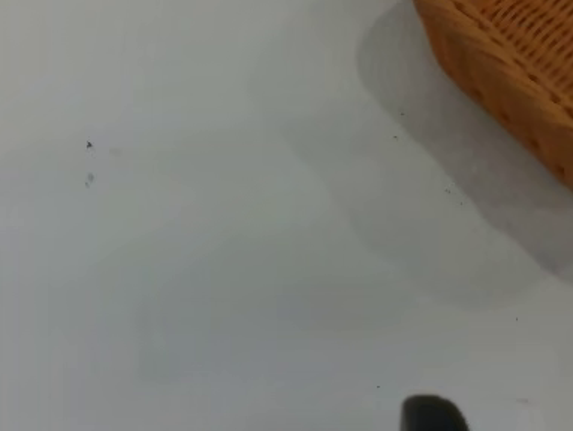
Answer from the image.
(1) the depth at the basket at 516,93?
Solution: 0.395 m
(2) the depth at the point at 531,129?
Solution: 0.448 m
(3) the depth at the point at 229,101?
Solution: 0.507 m
